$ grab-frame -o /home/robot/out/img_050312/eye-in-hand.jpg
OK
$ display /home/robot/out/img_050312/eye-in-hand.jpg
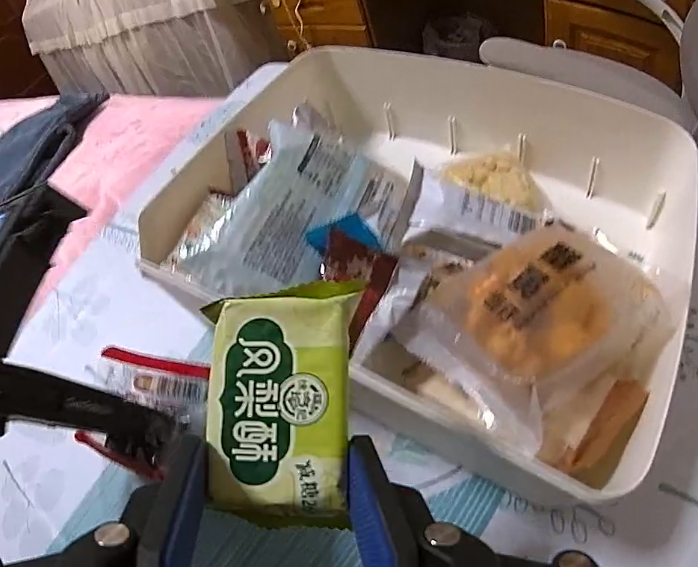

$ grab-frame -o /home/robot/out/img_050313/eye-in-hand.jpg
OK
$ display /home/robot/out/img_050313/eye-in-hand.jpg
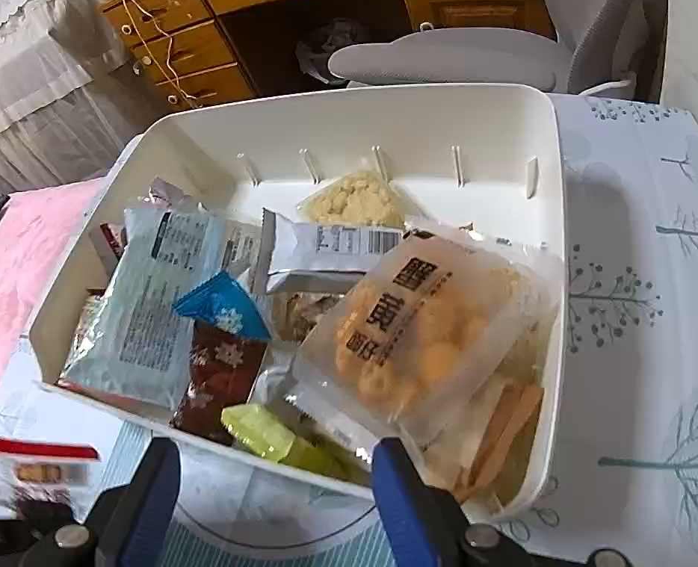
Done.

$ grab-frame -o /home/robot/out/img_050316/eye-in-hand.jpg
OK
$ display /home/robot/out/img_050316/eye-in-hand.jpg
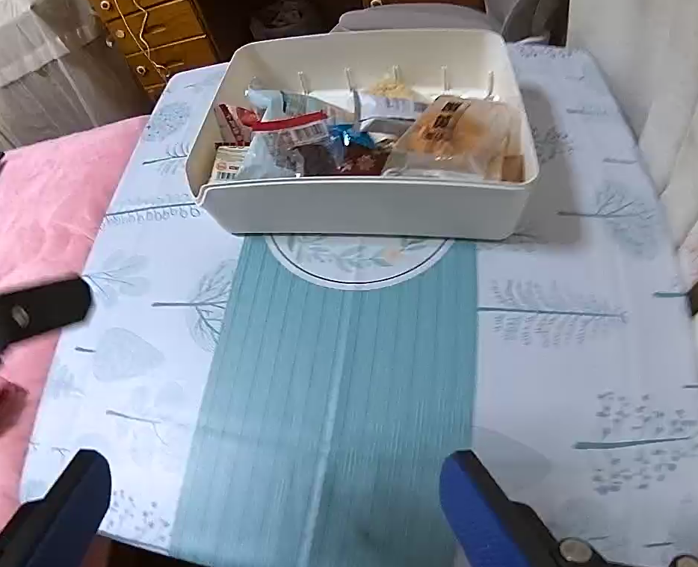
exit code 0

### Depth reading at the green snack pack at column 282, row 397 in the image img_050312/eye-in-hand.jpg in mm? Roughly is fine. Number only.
116

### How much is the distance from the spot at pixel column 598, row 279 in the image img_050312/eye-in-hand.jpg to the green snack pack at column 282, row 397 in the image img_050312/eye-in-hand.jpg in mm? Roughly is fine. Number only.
150

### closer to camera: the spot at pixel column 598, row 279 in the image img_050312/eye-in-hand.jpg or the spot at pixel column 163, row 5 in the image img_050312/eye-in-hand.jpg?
spot at pixel column 598, row 279 in the image img_050312/eye-in-hand.jpg

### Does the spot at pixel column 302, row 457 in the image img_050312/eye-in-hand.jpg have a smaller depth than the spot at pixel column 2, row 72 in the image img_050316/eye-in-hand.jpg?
yep

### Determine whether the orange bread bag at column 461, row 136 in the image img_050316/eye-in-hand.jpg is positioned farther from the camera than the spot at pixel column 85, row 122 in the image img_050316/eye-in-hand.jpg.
nope

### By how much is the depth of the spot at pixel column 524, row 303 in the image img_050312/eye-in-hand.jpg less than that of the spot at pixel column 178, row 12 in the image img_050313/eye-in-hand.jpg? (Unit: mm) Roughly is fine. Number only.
827

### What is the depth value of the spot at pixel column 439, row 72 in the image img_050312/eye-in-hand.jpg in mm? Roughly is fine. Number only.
318

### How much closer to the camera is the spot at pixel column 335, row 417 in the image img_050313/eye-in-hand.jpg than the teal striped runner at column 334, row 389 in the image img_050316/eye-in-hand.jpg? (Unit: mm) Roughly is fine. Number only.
172

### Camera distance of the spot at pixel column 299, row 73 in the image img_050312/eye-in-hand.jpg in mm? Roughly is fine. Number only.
358

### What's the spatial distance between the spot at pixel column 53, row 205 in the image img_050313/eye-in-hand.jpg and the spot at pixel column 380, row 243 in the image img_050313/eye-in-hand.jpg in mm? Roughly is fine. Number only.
801

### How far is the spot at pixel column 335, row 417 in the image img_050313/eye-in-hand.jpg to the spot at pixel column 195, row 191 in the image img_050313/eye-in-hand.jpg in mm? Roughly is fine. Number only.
287

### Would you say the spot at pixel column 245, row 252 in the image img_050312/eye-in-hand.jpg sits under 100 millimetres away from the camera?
nope

